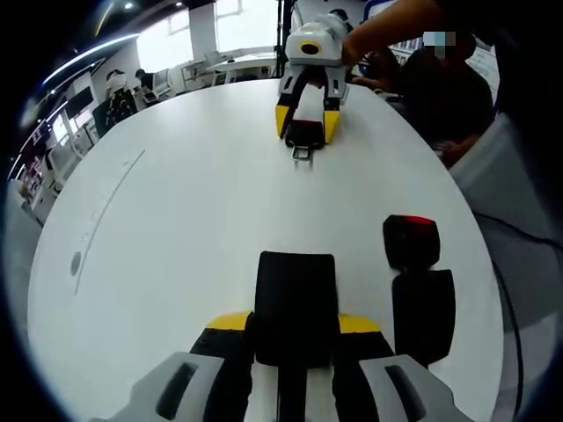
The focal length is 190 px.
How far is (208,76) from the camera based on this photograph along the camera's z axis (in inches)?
107.27

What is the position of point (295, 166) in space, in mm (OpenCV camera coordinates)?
(7, -69, 215)

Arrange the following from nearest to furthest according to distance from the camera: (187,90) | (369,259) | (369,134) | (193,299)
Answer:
(193,299), (369,259), (369,134), (187,90)

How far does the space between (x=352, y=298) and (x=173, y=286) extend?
15.1 cm

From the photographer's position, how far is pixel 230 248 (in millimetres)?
157

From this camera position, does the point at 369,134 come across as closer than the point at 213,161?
No

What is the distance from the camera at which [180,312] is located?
0.12m

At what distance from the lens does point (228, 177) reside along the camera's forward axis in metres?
0.21

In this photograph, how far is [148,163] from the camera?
0.23 meters

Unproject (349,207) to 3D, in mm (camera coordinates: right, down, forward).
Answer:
(62, -17, 182)

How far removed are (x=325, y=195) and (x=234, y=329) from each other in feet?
0.50

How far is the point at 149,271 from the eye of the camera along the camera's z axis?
0.458ft

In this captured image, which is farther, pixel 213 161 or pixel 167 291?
pixel 213 161

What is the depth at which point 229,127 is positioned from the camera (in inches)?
11.00

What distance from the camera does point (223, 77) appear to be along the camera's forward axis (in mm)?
1754

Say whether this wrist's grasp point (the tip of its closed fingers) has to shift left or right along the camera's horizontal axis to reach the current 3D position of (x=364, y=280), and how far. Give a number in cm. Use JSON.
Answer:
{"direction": "right", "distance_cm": 5.9}

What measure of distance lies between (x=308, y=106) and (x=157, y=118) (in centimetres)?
44.5

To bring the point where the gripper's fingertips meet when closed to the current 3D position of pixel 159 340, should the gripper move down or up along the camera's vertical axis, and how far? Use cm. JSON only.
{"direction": "down", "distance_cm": 4.0}

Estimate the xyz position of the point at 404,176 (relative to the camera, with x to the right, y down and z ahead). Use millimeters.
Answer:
(158, -66, 214)

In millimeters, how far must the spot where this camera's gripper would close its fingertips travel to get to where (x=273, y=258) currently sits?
39

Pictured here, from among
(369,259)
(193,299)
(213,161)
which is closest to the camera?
(193,299)

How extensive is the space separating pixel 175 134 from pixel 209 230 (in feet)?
0.88

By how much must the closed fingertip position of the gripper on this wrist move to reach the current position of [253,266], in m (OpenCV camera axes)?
(-0.032, -0.024, 0.032)

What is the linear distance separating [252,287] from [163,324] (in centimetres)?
8.9

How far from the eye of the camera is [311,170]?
21.2cm

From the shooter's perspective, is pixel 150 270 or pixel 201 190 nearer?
pixel 150 270

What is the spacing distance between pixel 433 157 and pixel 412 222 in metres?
0.23
